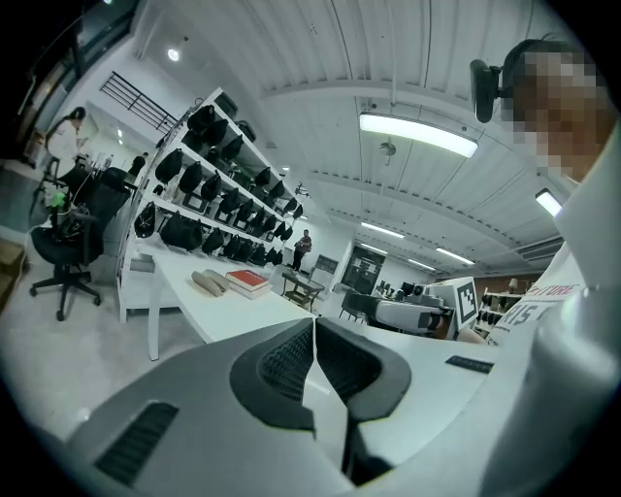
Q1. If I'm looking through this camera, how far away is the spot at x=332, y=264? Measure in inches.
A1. About 178.2 inches

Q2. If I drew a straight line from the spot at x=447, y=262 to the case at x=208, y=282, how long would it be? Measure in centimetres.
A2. About 578.4 centimetres

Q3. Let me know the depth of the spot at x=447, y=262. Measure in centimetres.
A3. About 372.6 centimetres

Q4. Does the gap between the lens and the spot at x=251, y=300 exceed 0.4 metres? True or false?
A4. True

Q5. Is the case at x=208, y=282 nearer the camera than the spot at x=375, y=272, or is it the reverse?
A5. The case at x=208, y=282

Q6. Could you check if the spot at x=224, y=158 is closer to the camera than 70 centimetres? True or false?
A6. False

